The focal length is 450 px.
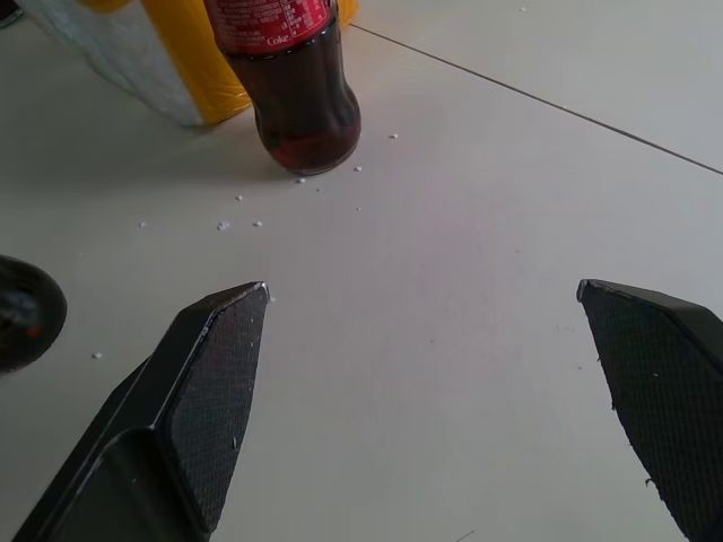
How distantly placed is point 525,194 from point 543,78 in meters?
0.083

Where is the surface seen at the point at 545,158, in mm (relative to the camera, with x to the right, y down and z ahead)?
(94, -56, 222)

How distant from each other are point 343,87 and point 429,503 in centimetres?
19.4

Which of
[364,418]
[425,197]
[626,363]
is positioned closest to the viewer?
[626,363]

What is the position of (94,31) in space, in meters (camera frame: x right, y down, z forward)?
(-0.130, -0.118, 0.218)

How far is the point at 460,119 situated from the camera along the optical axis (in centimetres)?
24.5

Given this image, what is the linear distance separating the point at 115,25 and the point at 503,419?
24.4 cm

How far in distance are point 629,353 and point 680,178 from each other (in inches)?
6.53

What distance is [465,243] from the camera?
206 mm

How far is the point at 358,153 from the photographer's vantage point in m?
0.246

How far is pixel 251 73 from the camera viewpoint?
0.197 m

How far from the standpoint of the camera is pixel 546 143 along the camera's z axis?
22.6 centimetres

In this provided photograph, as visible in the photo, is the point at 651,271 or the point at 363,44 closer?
the point at 651,271

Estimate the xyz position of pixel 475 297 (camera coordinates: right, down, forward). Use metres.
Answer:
(0.050, 0.012, 0.191)

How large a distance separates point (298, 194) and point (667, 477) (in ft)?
0.653

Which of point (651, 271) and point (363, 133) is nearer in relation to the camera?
point (651, 271)

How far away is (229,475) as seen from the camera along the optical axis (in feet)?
0.245

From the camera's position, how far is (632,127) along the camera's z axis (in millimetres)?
222

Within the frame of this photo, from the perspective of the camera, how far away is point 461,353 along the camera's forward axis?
0.588ft

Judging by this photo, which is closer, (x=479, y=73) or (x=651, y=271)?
(x=651, y=271)

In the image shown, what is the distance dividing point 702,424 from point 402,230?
15.9cm

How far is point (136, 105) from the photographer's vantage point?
29.9 centimetres

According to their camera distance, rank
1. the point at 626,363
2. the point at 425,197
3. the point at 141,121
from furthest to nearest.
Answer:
1. the point at 141,121
2. the point at 425,197
3. the point at 626,363
